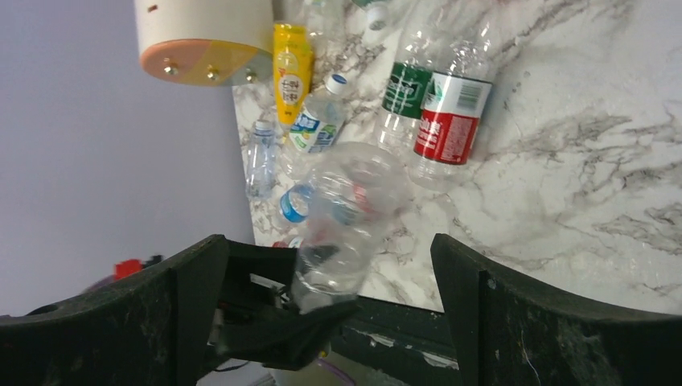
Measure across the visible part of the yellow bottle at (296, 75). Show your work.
True size: about 6.6 cm
Edges: (273, 75), (311, 75)
Size in pixels = 311 - 273 = 38 px
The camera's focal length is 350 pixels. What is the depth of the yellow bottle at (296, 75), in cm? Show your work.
Distance = focal length * true size / size in pixels = 350 * 6.6 / 38 = 60.8 cm
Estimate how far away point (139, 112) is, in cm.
82.6
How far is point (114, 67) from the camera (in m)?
0.80
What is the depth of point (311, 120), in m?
0.55
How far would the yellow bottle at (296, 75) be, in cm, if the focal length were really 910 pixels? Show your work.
Distance = focal length * true size / size in pixels = 910 * 6.6 / 38 = 158.1 cm
